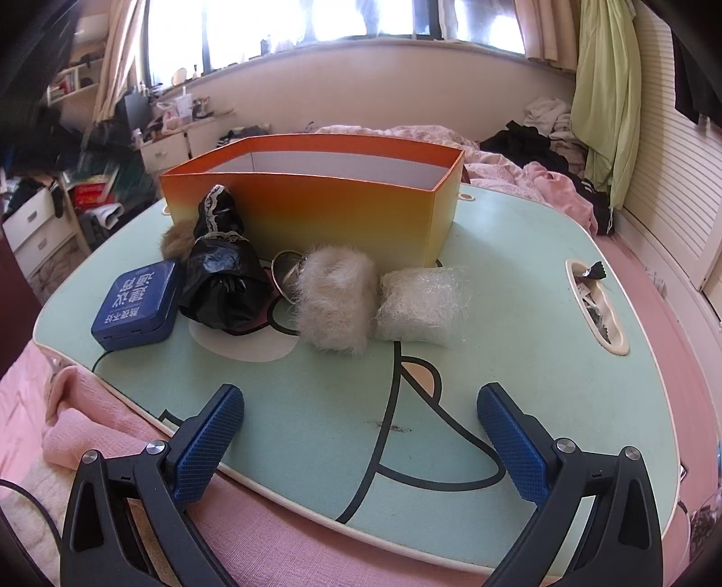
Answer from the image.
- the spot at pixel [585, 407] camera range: 4.4 inches
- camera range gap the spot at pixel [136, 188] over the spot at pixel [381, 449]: 45.5 inches
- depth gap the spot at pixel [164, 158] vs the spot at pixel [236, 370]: 39.2 inches
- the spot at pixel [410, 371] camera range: 5.5 inches
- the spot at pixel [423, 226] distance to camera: 5.6 inches
